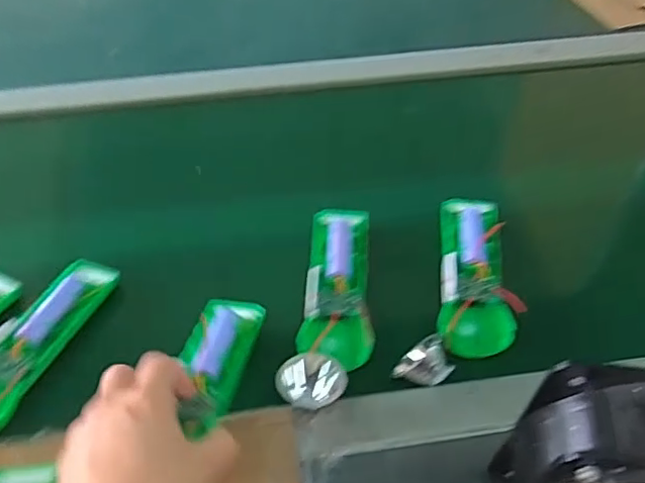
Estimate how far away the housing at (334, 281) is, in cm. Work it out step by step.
Opposite edges: (366, 212), (344, 368)
Actual size ≈ 13.1 cm
Apparent size = √((366 - 344)² + (368 - 212)²) = 158 px
Focal length ≈ 600 px
Distance = focal length · actual size / apparent size = 600 · 13.1 / 158 = 49.7 cm
